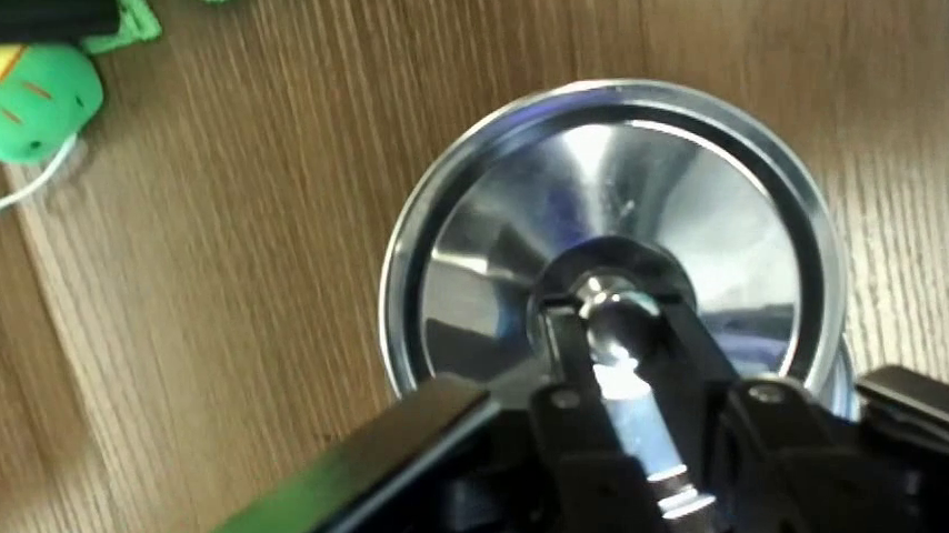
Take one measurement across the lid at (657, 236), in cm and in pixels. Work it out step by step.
Actual size ≈ 9.6 cm
Opposite edges: (392, 237), (836, 236)
Apparent size = √((836 − 392)² + (237 − 236)²) = 444 px
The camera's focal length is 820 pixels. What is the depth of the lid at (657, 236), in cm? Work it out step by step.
Distance from the camera = focal length × actual size / apparent size = 820 × 9.6 / 444 = 17.7 cm
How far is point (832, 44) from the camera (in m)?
0.227
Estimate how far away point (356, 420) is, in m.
0.276
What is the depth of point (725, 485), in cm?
13.5
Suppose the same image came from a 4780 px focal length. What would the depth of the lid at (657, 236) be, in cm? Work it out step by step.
Distance from the camera = focal length × actual size / apparent size = 4780 × 9.6 / 444 = 103.4 cm
